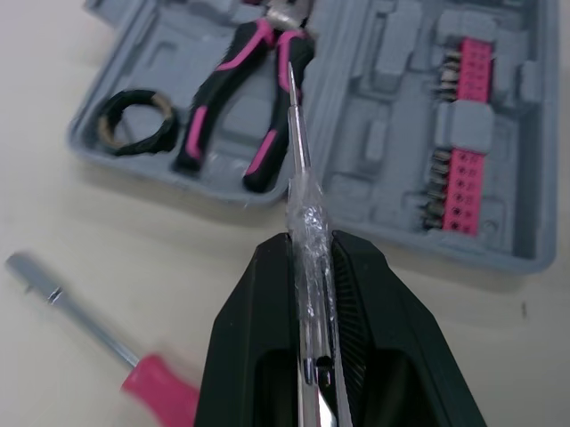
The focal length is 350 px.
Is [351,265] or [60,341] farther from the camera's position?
[60,341]

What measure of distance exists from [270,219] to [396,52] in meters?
0.12

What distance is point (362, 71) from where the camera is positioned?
8.00 inches

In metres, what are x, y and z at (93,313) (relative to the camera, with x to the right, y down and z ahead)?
(-0.099, 0.052, 0.181)

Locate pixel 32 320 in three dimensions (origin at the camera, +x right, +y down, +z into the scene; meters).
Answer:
(-0.131, 0.056, 0.181)

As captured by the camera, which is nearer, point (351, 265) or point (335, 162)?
point (351, 265)

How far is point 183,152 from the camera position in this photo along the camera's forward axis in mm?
180

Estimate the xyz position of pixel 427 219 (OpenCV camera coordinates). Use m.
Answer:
(0.072, 0.003, 0.174)

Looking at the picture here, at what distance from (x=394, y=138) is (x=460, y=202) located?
2.02 inches

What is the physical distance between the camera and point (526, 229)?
0.17m

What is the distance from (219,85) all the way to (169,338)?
0.14 m

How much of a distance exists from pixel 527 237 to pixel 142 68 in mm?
230

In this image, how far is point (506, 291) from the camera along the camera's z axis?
0.18m

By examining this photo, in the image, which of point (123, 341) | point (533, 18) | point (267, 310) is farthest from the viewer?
point (533, 18)

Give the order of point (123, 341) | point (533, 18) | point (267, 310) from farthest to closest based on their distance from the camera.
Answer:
point (533, 18) > point (123, 341) > point (267, 310)

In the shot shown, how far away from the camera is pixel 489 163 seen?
19.0 cm

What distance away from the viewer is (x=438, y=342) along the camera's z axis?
6.1cm

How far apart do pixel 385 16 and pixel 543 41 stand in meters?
0.09

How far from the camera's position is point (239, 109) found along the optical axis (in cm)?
20.3

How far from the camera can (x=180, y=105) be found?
0.650 feet

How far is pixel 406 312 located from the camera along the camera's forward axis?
0.211ft
